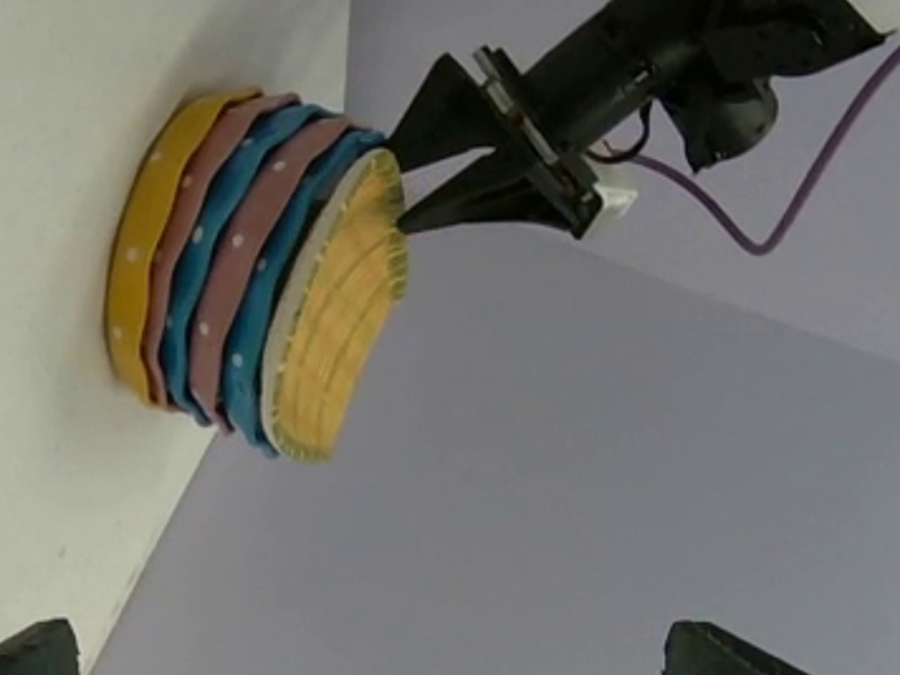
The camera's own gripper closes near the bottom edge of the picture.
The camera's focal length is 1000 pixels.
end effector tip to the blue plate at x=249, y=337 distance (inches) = 14
